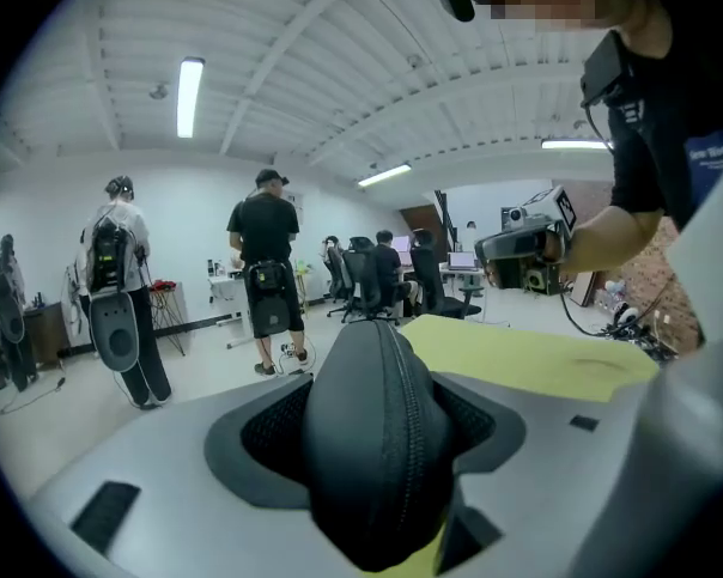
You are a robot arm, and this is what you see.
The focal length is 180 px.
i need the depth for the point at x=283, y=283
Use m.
1.25 m
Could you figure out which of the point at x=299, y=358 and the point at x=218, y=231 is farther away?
the point at x=218, y=231
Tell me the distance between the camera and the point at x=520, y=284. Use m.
0.21 m
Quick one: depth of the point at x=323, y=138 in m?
2.35 m
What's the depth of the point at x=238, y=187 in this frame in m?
2.39 m
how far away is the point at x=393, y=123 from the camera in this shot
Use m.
2.00 m
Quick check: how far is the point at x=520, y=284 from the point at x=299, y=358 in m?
1.66 m
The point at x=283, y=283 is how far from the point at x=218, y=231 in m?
2.08 m
